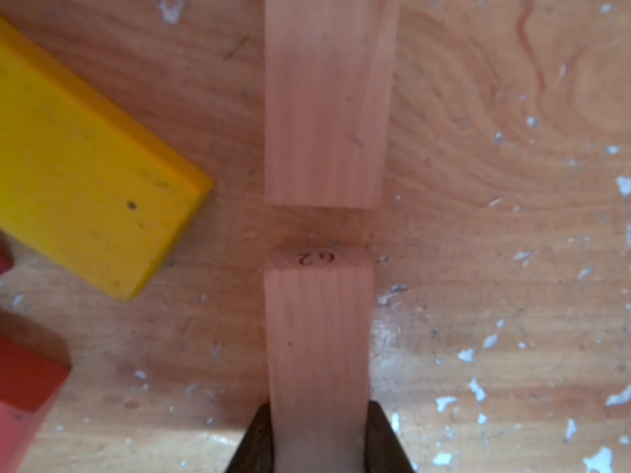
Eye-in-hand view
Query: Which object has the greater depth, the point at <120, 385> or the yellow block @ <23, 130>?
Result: the point at <120, 385>
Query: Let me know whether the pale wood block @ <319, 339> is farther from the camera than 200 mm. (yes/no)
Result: no
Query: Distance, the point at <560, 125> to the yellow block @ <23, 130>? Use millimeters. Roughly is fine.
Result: about 117 mm
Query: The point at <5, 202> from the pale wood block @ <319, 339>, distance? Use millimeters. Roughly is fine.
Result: about 68 mm
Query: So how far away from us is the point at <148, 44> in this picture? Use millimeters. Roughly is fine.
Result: about 67 mm
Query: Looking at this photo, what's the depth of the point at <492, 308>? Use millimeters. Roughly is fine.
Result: about 92 mm
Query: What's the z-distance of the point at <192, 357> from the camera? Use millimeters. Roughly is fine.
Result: about 88 mm
